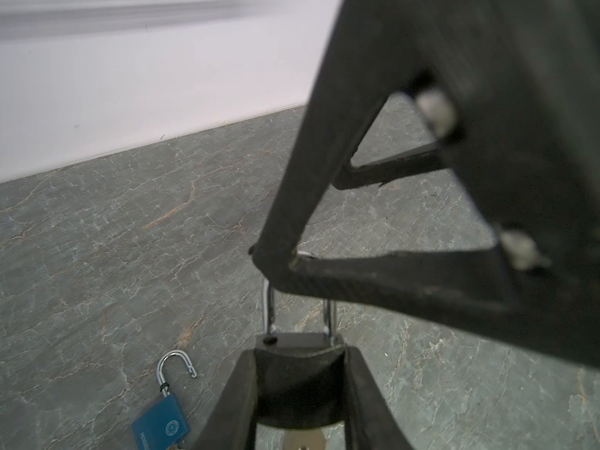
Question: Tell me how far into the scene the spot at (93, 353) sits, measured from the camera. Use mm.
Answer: 260 millimetres

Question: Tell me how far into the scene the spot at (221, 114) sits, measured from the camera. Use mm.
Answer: 541 millimetres

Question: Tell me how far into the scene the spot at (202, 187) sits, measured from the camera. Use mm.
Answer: 414 millimetres

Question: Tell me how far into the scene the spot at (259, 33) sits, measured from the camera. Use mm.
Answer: 490 millimetres

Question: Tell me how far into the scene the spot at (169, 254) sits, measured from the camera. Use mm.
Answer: 335 millimetres

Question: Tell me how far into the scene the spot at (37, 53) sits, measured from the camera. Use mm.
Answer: 352 millimetres

